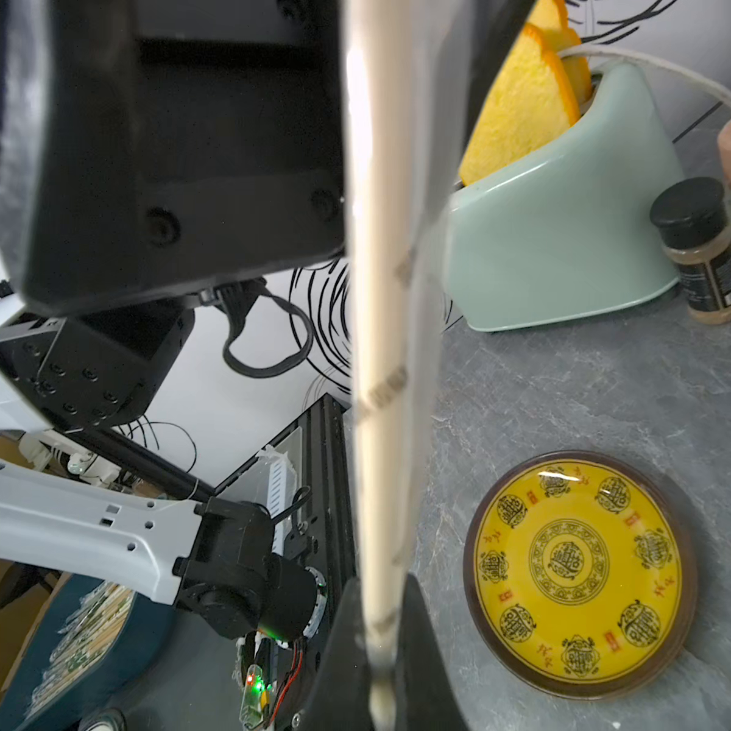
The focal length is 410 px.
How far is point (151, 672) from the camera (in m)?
0.537
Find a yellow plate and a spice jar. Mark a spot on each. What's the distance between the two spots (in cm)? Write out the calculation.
Yellow plate: at (580, 559), depth ≈ 28.2 cm
Spice jar: at (689, 217), depth ≈ 26.3 cm
Difference in the image plane ≈ 22.3 cm
Depth difference = 28.2 - 26.3 = 1.9 cm
Straight-line distance = sqrt(difference in the image plane^2 + depth difference^2) = sqrt(22.3^2 + 1.9^2) = 22.4 cm
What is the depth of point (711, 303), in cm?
30.4
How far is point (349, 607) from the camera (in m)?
0.081
